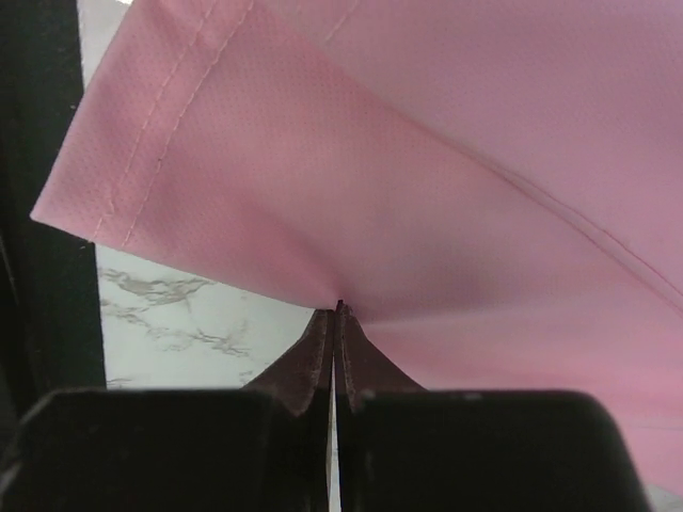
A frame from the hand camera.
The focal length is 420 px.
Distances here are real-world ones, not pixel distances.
Between point <474, 17> and point <366, 85>, how far is it? No need to be exact. Tell me briefly. ~3cm
What's the z-distance of point <599, 17> from the camera? No need to be exact. Tell me briefly. I'd estimate 10cm.
Checking: how far is point <474, 17> from my camera right now? No need to be exact. Tell me briefly. The depth is 10cm.
Has point <366, 85> got more than 5.4cm of space between it and the camera? Reply YES or NO. YES
Depth of point <546, 74> from the viewer? No need to be exact. Tell me briefly. I'd say 11cm.
At what distance from the camera does point <281, 266> appear? No need to be exact. Tell me briefly. Close to 14cm.
